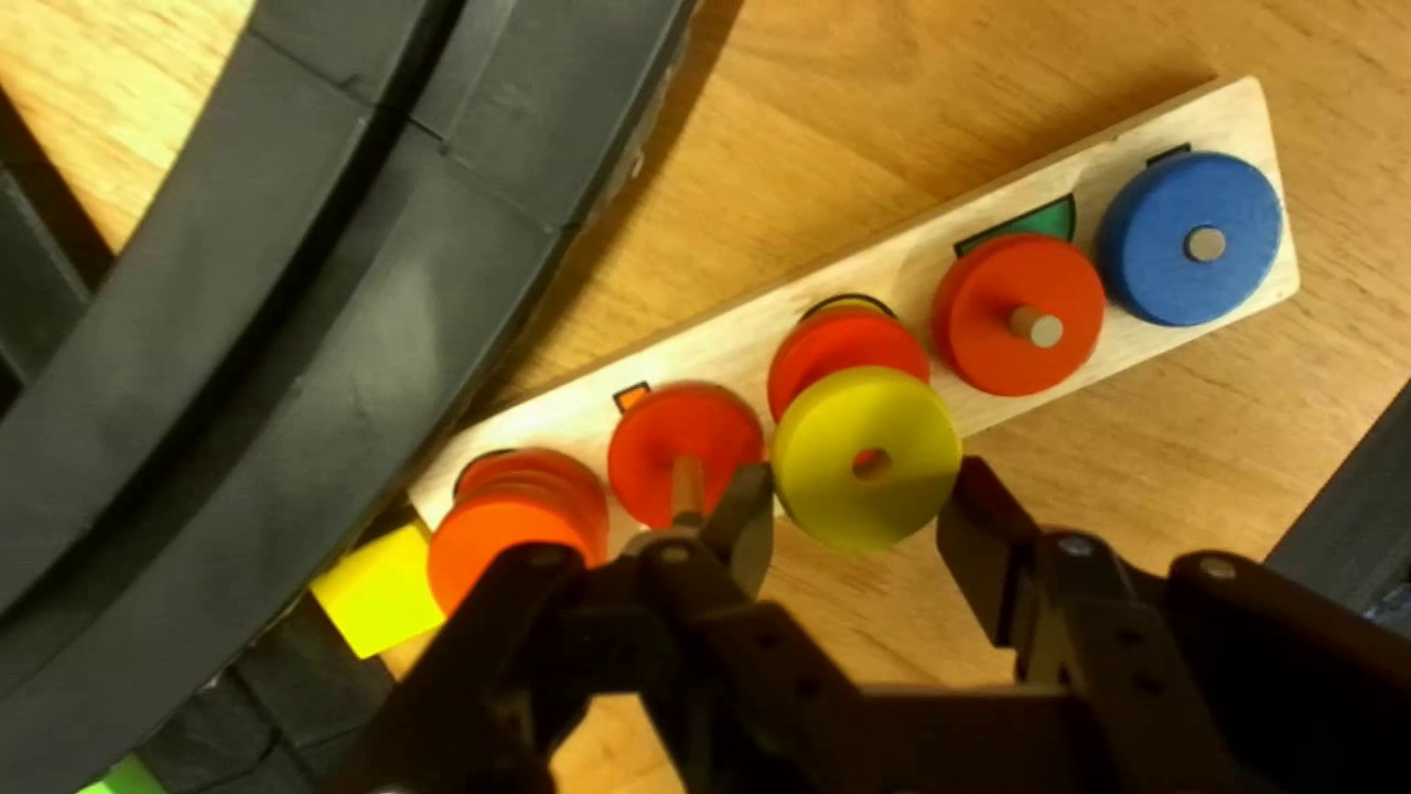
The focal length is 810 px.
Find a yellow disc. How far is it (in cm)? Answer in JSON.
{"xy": [864, 453], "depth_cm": 15.7}
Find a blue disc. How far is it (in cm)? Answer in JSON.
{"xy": [1193, 222], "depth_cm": 17.4}
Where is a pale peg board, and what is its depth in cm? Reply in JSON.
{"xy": [718, 351], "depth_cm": 19.0}
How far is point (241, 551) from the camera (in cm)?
16.2
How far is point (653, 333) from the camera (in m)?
0.199
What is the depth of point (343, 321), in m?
0.150
